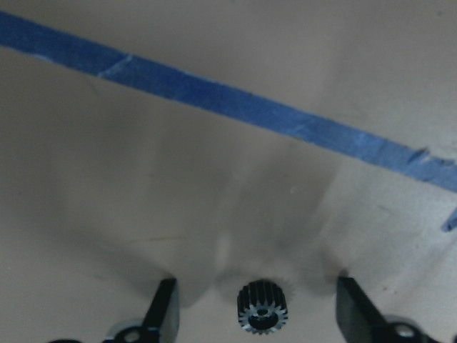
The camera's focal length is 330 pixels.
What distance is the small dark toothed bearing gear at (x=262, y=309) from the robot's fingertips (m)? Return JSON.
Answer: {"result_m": 0.017}
